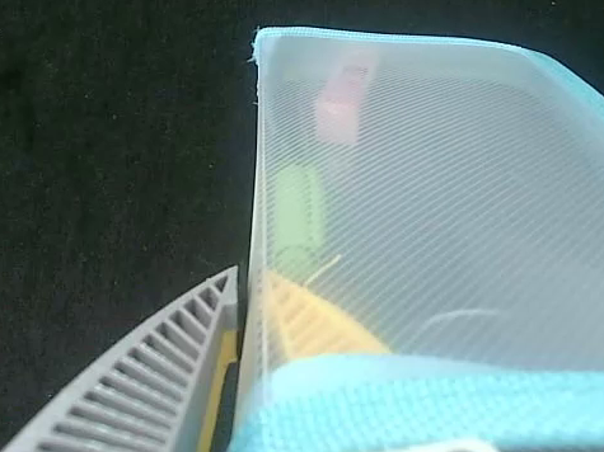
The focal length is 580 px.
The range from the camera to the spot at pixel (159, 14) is 26.4 centimetres.
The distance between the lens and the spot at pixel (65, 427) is 8.8 centimetres.
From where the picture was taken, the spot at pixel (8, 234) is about 25.4 centimetres away.
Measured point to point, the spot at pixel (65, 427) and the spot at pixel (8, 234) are 19.2 centimetres apart.
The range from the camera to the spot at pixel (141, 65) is 26.2 centimetres.
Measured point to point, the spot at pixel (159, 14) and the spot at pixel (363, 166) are 12.2 centimetres apart.
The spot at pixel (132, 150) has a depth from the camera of 25.8 centimetres.
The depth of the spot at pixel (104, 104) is 26.0 centimetres.
